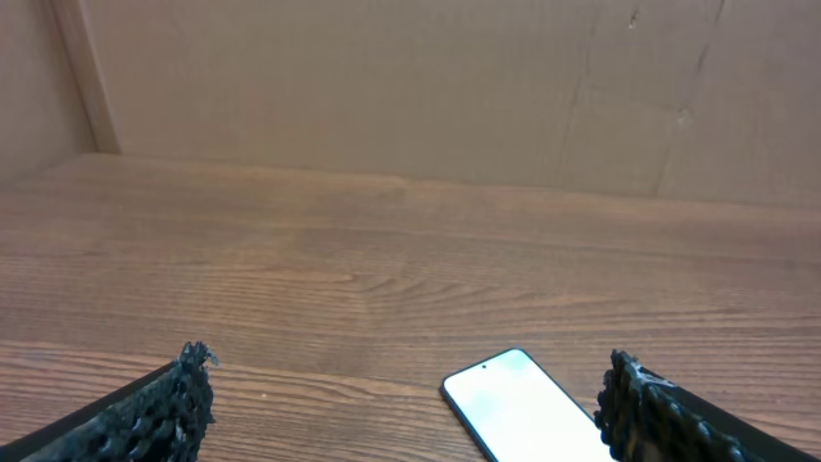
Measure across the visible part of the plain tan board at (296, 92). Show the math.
True size ≈ 65.8 cm
Edges: (108, 92), (574, 92)
Size in the image = 574 - 108 = 466 px
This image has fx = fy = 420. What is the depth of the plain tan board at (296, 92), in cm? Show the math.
Depth = focal length * true size / size in the image = 420 * 65.8 / 466 = 59.3 cm
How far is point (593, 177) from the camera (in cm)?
60.6
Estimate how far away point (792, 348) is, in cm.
34.8
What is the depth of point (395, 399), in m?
0.29
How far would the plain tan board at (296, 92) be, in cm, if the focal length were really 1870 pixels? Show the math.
Depth = focal length * true size / size in the image = 1870 * 65.8 / 466 = 264.0 cm
